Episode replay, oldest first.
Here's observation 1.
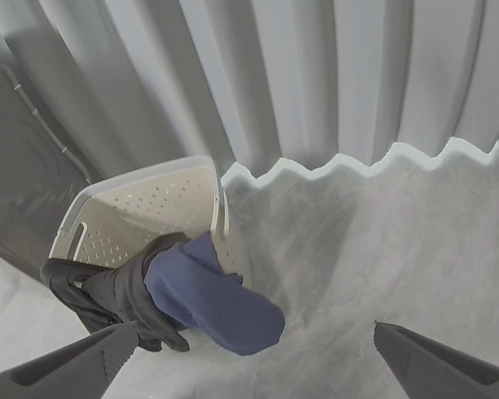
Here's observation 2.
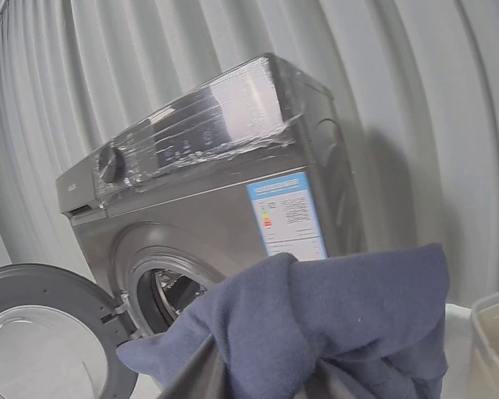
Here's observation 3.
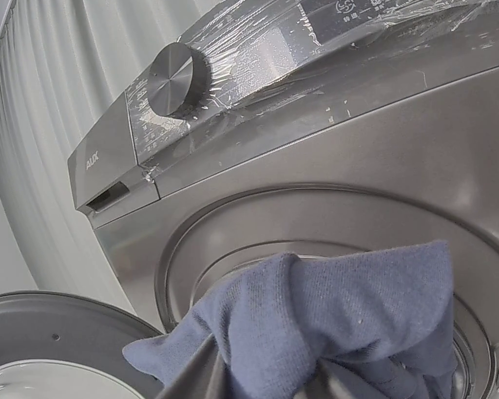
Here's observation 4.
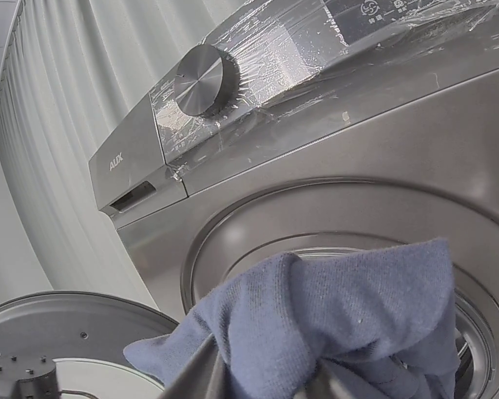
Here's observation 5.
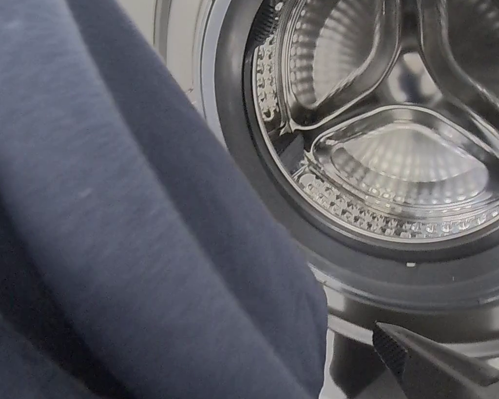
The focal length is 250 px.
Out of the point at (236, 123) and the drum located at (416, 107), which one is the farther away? The drum located at (416, 107)
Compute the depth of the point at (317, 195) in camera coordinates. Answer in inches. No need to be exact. 13 inches
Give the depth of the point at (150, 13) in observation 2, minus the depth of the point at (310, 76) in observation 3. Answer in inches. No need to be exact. 29 inches
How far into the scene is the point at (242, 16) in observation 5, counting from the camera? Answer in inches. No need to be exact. 7 inches
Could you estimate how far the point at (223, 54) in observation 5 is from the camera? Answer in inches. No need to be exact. 8 inches
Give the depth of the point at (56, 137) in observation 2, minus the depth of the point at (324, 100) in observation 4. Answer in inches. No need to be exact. 45 inches
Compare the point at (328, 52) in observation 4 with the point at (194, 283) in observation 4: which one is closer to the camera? The point at (328, 52) in observation 4
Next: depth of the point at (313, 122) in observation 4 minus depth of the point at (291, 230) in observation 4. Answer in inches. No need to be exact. -2 inches
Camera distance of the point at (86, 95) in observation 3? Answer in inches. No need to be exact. 40 inches
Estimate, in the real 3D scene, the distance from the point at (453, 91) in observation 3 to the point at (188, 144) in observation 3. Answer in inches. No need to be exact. 7 inches
